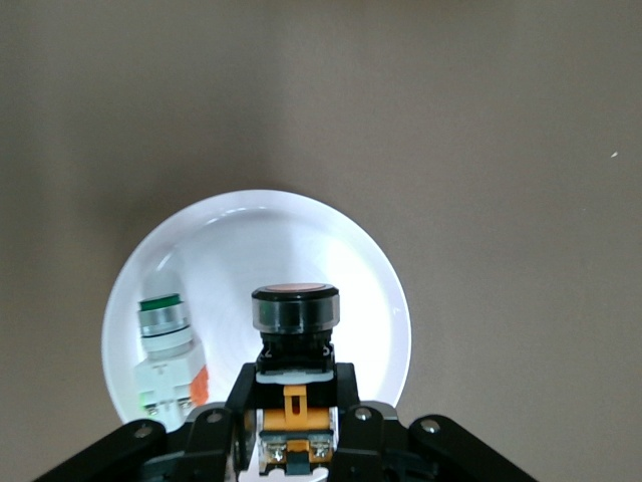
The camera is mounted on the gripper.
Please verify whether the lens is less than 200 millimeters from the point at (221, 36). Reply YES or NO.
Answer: NO
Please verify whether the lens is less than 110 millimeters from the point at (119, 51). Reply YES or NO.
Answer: NO
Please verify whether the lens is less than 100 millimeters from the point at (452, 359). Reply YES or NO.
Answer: NO
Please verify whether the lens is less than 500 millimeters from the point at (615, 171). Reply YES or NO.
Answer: YES
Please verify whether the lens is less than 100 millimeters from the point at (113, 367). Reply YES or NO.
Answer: NO
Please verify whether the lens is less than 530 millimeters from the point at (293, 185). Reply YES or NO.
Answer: YES
